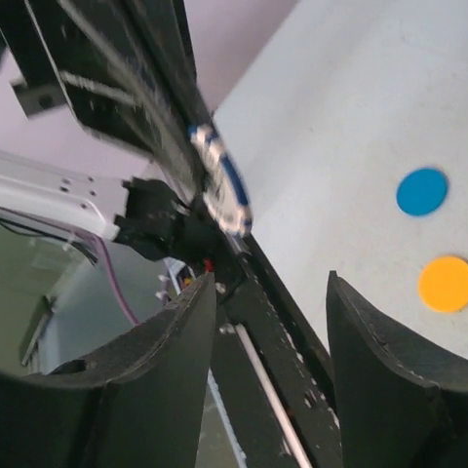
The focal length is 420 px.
1. How far should the jaws open to grab the blue disc?
approximately 2.0 in
2. Camera-to-blue-and-white poker chip range?
approximately 5.5 in
3. Say how far the blue disc at 424,187 is from the blue-and-white poker chip at 226,195.
approximately 12.6 in
